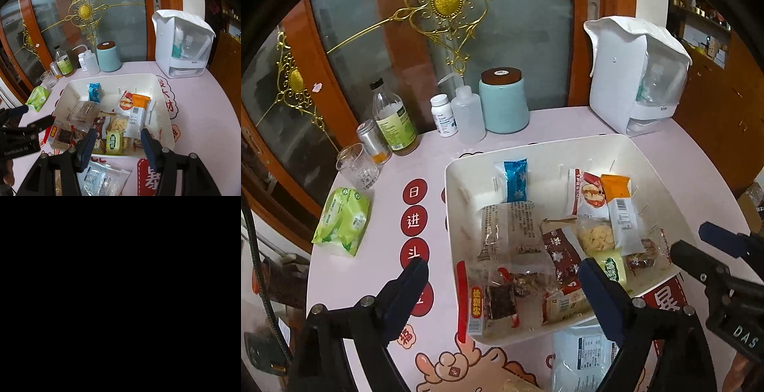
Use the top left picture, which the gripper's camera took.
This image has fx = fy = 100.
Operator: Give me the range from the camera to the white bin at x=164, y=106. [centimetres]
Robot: Around 22.9 centimetres
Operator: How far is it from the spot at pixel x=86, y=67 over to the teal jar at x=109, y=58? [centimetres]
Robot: Around 11.9 centimetres
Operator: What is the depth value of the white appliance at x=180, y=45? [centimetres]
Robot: Around 31.0 centimetres
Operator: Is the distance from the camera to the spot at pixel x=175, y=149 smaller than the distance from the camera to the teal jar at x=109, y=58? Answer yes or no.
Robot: Yes
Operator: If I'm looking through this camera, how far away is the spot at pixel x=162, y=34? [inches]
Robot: Around 12.1 inches
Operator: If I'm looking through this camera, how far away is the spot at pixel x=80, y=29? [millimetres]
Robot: Around 407 millimetres
